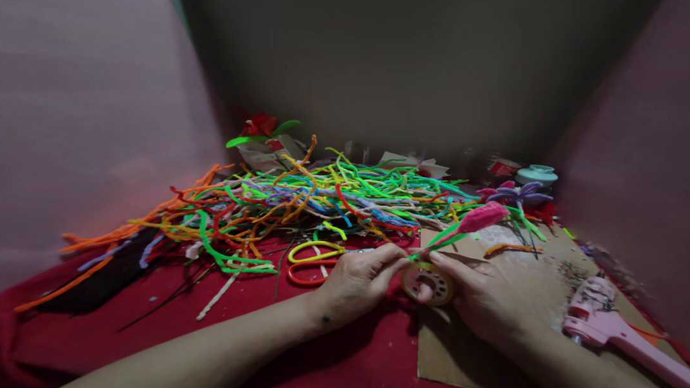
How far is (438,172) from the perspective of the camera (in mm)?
496

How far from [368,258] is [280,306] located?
0.329 ft

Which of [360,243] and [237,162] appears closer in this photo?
[360,243]

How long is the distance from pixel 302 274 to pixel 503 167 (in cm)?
46.3

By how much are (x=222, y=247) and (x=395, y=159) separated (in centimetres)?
40.0

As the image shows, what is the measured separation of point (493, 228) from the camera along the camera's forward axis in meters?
0.330

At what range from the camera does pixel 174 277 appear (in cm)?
31.8

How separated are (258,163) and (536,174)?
627mm

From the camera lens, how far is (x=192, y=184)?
19.59 inches

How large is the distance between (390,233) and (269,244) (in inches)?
8.06

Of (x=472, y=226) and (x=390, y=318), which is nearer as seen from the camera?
(x=472, y=226)

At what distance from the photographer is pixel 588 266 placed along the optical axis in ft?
0.803

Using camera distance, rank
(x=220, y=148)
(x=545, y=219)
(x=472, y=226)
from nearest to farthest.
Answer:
(x=472, y=226), (x=545, y=219), (x=220, y=148)

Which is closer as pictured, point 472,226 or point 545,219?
point 472,226

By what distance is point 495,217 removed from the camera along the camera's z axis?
176mm

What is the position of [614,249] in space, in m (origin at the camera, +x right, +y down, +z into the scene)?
(0.391, 0.106, 0.236)

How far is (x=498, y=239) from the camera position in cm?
30.5

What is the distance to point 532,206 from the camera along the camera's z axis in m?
0.351

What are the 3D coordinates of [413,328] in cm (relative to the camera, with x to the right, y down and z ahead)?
(7.6, 19.6, 21.1)

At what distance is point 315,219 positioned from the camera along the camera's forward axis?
0.391 meters

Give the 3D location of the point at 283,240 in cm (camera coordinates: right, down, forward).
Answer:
(-9.9, 10.4, 36.0)

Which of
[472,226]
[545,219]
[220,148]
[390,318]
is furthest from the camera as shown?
[220,148]

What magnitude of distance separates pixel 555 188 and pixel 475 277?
36.9 cm
